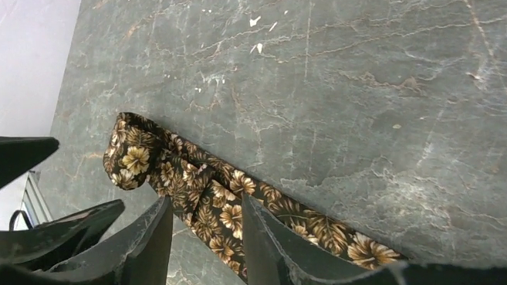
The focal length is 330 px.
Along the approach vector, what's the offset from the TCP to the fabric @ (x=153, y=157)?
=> Approximately 4.7 in.
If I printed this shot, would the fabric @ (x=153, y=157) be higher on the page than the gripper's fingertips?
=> Yes.
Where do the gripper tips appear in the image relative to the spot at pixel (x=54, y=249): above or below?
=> Above.
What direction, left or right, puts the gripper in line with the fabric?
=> Left.
